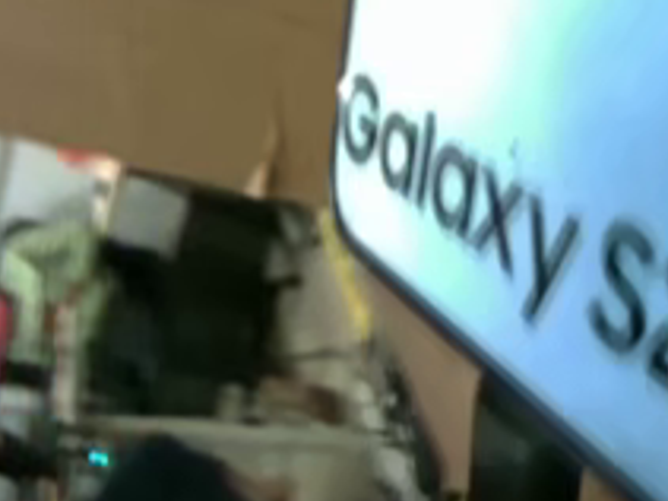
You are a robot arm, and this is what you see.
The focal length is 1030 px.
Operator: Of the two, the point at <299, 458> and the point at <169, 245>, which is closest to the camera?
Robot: point at <299, 458>
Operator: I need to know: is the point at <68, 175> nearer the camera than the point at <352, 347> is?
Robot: Nope
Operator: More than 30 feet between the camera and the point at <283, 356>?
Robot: Nope
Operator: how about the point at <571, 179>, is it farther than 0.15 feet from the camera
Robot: Yep
